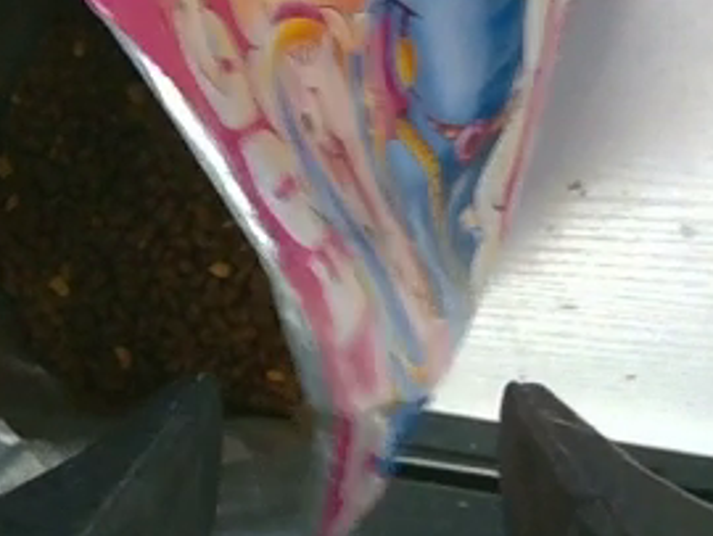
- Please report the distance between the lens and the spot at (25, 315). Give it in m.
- 0.388 meters from the camera.
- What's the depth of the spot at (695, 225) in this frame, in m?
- Depth: 0.401 meters.
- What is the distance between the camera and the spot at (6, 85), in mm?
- Close to 361 millimeters.
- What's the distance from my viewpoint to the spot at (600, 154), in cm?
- Roughly 40.8 centimeters.
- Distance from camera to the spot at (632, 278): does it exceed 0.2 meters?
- Yes
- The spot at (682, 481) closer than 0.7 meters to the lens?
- Yes
